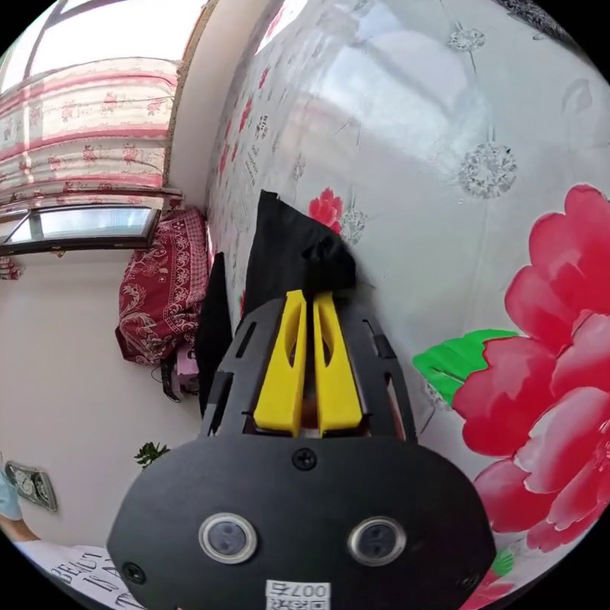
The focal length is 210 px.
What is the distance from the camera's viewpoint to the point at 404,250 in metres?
0.12

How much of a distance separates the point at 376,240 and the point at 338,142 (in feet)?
0.37

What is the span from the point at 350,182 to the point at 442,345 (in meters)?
0.14

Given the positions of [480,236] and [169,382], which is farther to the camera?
[169,382]

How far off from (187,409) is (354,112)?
149.1 cm

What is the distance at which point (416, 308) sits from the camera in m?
0.12

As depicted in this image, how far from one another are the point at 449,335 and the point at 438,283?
0.03 meters

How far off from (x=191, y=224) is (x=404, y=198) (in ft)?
4.98

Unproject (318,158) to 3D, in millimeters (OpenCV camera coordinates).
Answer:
(16, -157, 193)

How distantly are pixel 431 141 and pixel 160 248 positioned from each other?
1.48 meters

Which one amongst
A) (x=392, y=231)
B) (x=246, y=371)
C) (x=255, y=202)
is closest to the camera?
(x=246, y=371)

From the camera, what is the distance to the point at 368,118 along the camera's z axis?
0.416ft

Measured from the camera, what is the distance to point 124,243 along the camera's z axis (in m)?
0.99

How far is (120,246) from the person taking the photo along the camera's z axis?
0.98 m

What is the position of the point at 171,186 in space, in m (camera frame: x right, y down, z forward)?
(-0.913, -0.804, 1.119)

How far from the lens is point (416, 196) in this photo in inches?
4.23

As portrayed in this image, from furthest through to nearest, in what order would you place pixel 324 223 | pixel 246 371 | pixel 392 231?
1. pixel 324 223
2. pixel 392 231
3. pixel 246 371

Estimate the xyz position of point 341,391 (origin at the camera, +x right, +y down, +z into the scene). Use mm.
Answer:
(13, 30, 69)

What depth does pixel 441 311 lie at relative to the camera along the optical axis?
0.339 feet

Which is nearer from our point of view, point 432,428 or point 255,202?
point 432,428

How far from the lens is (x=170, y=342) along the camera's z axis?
0.92 metres

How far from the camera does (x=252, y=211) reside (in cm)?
41.1

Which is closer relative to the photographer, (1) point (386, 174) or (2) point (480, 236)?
(2) point (480, 236)
